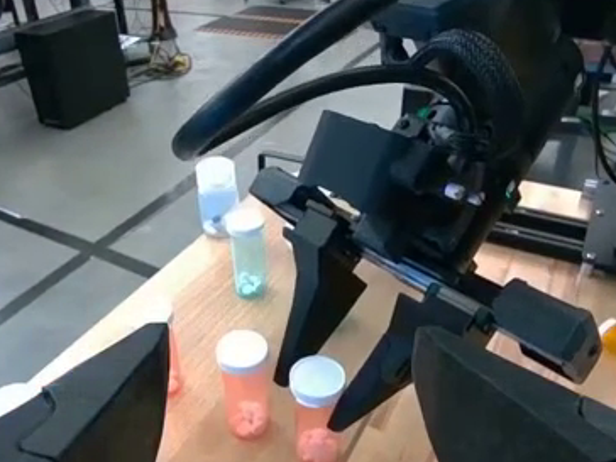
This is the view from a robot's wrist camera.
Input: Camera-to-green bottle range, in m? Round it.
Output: It's about 0.39 m away.
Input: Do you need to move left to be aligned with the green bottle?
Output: yes
